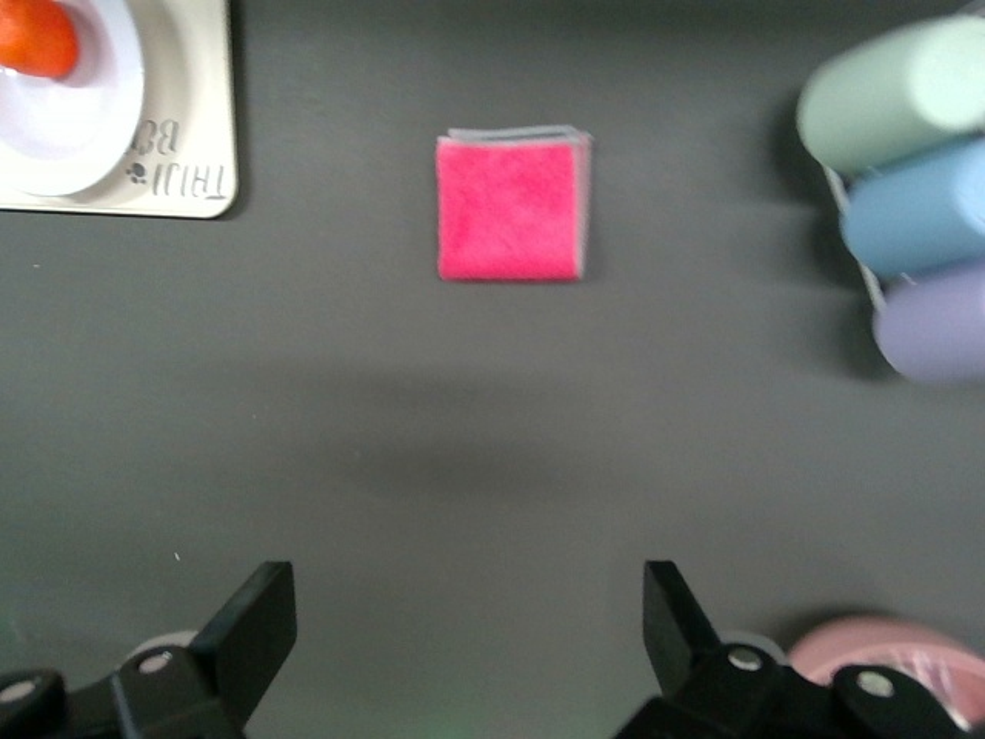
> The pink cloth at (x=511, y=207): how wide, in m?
roughly 0.125 m
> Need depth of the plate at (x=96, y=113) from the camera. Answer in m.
I'd estimate 0.551 m.
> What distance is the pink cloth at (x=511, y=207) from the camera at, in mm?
Estimated at 484 mm.
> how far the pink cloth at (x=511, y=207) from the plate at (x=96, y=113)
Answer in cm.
Around 40.7 cm.
